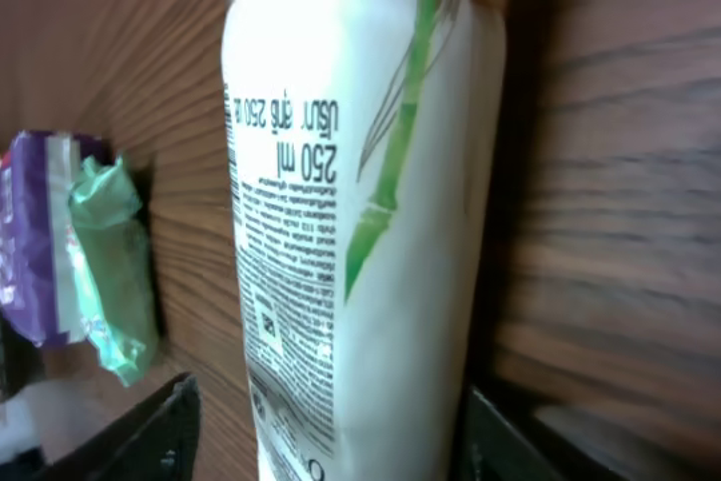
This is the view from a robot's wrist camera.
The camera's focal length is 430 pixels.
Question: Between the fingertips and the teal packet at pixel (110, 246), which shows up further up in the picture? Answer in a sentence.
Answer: In the picture, the teal packet at pixel (110, 246) appears further up.

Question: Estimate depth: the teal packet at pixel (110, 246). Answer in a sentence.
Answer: The camera sees the teal packet at pixel (110, 246) at a depth of 0.223 m.

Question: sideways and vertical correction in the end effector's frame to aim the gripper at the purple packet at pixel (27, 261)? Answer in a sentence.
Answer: To center the purple packet at pixel (27, 261) on the tool axis, the gripper moves 0.177 m to the left and 0.046 m down.

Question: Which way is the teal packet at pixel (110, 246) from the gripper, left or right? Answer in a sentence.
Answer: Relative to my fingers, the teal packet at pixel (110, 246) is on my left.

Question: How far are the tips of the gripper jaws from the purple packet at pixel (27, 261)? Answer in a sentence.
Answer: The separation between the fingertips and the purple packet at pixel (27, 261) measures 0.237 m.

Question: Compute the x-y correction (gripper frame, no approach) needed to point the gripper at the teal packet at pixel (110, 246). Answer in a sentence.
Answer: In the tool frame, pointing the fingers straight at the teal packet at pixel (110, 246) calls for a shift of 0.113 m to the left and 0.025 m down.

